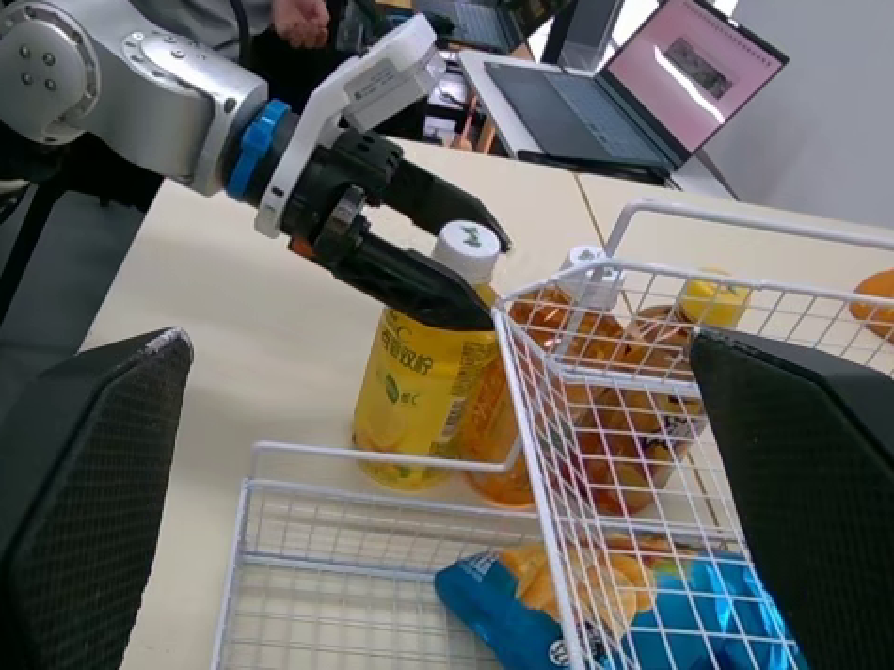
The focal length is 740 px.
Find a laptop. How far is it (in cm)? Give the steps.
Pixel: (693, 66)
Opposite edges: (535, 140), (764, 44)
Size in the image = √((764 - 535)² + (140 - 44)²) = 248 px
Physical size ≈ 35.5 cm
Distance = focal length · physical size / size in the image = 740 · 35.5 / 248 = 105.9 cm
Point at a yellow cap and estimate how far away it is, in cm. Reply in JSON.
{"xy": [718, 305], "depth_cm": 34.9}
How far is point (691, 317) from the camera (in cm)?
36.0
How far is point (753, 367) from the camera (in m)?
0.088
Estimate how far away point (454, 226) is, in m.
0.338
